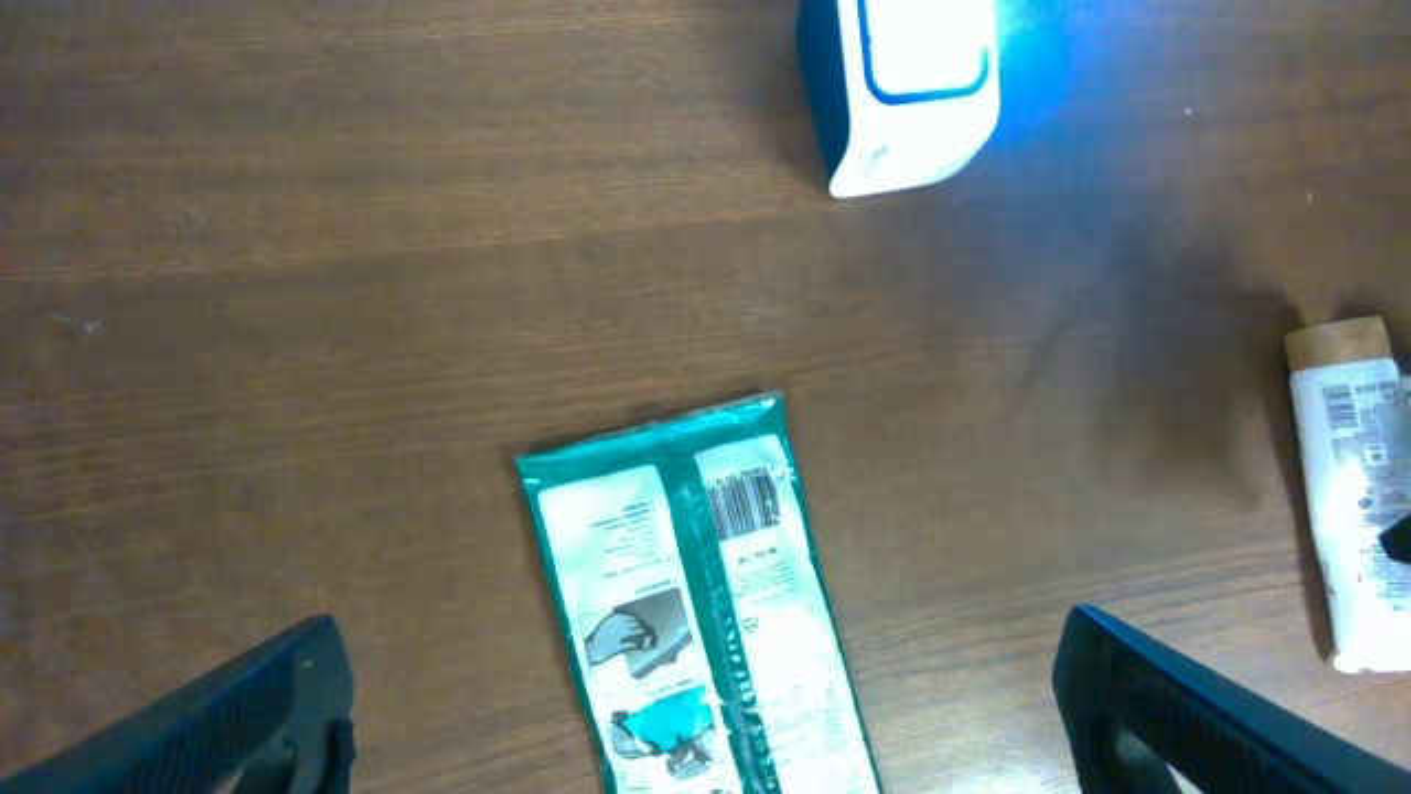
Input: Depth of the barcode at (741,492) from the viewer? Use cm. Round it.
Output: 37 centimetres
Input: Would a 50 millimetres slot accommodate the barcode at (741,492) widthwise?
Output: Yes
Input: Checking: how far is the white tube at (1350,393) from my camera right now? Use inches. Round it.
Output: 17 inches
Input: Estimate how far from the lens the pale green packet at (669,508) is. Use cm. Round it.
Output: 36 centimetres
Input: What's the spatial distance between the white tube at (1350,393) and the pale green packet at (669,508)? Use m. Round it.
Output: 0.42 metres
